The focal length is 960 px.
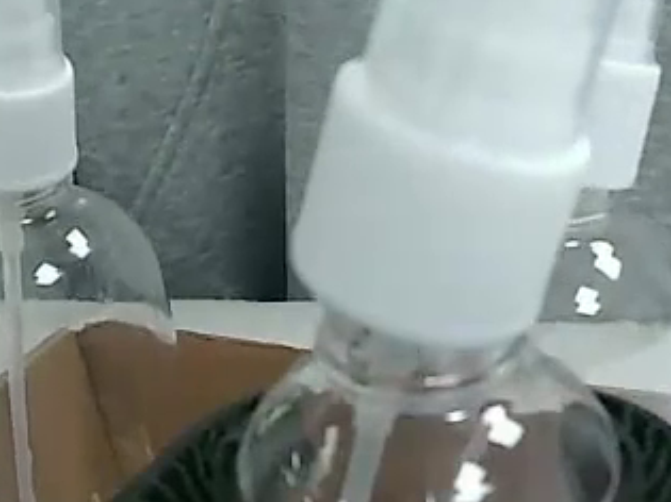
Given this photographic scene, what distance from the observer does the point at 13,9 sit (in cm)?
15.0

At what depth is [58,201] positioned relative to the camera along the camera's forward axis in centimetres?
17.4

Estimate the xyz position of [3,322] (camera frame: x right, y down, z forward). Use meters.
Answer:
(-0.058, 0.013, 0.175)

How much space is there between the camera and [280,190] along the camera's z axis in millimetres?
347

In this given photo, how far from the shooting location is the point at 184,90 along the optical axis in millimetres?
332

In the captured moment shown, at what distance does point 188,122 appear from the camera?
33.6cm

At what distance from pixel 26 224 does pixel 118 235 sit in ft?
0.066

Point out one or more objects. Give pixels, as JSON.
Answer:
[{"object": "spray-topped bottle", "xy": [442, 477]}, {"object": "cardboard box", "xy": [143, 392]}]

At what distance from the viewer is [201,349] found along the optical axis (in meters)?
0.220

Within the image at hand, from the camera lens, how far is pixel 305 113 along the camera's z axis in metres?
0.306

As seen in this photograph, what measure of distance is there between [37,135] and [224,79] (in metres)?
0.171

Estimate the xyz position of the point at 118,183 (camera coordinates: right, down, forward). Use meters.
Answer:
(-0.076, -0.024, 0.353)

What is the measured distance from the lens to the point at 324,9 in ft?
0.944
